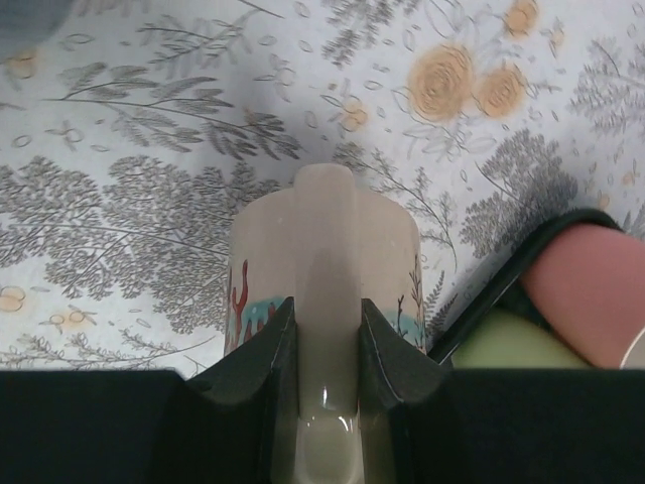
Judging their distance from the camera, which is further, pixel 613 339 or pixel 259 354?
pixel 613 339

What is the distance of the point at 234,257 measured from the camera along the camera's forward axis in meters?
0.18

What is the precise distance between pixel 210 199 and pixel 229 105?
0.157ft

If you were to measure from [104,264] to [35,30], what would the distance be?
0.349ft

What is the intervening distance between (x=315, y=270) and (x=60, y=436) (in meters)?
0.09

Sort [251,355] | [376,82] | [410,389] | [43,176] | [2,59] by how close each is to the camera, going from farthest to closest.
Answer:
[376,82] > [43,176] > [2,59] > [251,355] > [410,389]

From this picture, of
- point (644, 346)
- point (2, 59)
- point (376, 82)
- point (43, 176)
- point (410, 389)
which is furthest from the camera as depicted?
point (644, 346)

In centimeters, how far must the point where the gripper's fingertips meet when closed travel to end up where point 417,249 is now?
6.1

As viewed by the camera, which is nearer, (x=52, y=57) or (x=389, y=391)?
(x=389, y=391)

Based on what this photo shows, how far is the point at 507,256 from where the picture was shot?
31.2 cm

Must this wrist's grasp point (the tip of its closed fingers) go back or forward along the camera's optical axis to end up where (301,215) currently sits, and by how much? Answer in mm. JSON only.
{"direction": "back", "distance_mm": 31}

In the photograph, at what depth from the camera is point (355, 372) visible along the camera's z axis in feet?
0.39

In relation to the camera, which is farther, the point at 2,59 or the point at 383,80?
the point at 383,80

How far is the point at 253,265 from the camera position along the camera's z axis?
170mm

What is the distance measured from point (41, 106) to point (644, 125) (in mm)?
359

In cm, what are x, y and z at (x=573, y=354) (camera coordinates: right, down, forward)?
(16.1, 7.2, 26.8)

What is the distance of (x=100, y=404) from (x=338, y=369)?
9.1 centimetres

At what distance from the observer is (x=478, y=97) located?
0.796 feet

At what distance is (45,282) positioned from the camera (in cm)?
21.8

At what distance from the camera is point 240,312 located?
166mm

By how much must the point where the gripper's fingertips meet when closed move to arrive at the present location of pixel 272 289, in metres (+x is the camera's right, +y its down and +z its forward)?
(-0.021, -0.003, 0.008)

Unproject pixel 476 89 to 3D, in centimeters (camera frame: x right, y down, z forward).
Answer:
(8.6, -8.6, 24.0)

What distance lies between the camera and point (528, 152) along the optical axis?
0.27m

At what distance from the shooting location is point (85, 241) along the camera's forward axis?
214mm

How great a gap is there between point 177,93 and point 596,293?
249 mm

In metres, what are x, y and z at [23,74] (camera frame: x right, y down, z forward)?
(-0.119, -0.067, 0.176)

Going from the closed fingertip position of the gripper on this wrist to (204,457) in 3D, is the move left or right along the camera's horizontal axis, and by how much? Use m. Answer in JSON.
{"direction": "left", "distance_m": 0.017}
